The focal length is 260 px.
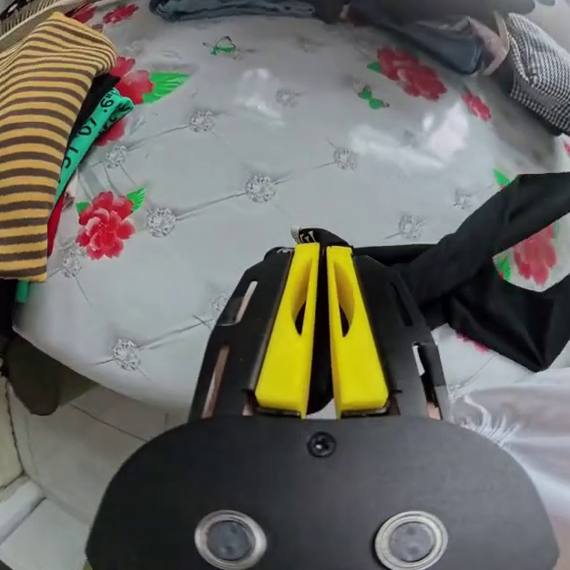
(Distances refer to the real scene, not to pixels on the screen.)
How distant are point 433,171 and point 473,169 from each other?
8.8 cm

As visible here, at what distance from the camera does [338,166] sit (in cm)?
26.9

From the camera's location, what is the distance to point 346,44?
28.7 cm

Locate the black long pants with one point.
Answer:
(488, 229)

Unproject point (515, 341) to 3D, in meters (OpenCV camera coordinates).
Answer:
(0.324, 0.098, 0.268)

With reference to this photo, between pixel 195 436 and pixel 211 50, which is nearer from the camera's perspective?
pixel 195 436

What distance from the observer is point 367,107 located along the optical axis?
0.281 meters

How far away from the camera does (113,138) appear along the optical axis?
241mm

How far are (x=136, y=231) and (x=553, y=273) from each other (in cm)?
64.4

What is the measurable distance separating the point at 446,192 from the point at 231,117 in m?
0.296

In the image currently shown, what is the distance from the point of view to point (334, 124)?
0.273 meters

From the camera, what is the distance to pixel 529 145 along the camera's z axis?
32.3 cm

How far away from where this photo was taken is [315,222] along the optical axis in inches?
10.28

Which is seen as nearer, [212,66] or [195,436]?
[195,436]

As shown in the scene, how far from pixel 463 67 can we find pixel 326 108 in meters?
0.285

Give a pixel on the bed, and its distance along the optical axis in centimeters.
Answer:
[297,138], 26.6 centimeters

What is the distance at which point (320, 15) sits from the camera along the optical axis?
0.900ft

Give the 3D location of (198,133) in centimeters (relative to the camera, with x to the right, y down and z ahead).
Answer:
(-10.5, -16.7, 25.4)
